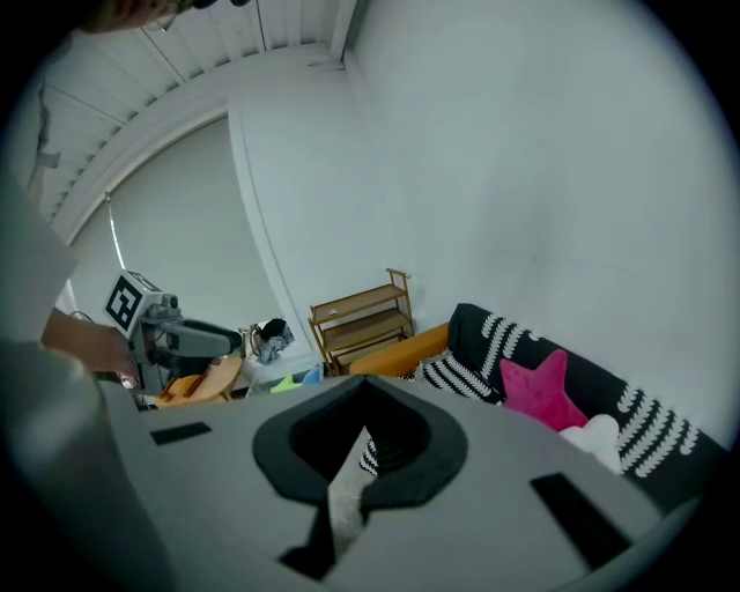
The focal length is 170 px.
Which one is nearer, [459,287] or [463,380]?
[463,380]

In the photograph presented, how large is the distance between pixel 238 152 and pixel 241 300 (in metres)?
1.165

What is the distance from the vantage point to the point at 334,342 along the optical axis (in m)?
1.171

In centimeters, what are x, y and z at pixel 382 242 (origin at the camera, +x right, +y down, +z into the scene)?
(9.1, -38.9, 130.9)

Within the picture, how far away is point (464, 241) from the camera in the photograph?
2.384 feet

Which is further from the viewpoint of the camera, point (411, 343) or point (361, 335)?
point (361, 335)

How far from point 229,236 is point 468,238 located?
1.607 metres

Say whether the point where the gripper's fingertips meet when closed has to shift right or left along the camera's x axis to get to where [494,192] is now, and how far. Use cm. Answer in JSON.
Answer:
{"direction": "right", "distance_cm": 44.6}

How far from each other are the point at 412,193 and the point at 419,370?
0.998 m

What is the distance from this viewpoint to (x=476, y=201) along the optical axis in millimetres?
582

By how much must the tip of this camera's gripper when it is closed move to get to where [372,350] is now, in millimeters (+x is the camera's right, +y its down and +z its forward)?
(28, 425, 1293)

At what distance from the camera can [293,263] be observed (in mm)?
1206

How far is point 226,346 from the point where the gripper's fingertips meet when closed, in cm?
19.8

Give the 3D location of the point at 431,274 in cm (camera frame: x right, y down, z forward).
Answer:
(39.1, -11.6, 107.3)

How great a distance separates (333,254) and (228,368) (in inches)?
48.38

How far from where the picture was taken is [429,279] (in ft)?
3.654

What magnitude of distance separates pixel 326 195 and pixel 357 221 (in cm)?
29.1

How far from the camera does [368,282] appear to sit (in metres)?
1.371

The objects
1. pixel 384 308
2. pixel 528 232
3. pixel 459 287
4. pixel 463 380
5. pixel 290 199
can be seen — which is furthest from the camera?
pixel 384 308

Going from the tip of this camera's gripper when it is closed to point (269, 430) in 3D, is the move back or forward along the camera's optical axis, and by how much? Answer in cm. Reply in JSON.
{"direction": "back", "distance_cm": 6.2}

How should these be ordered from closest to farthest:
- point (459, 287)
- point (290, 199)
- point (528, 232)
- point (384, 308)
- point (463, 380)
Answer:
point (528, 232), point (463, 380), point (459, 287), point (290, 199), point (384, 308)

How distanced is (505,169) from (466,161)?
7.18 inches

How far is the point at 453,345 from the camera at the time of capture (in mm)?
830

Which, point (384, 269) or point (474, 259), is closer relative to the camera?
point (474, 259)

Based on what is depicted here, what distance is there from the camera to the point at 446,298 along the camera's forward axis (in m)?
0.997

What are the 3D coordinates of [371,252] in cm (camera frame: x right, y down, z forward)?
(1.1, -30.7, 131.3)

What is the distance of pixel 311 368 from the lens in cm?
139.5
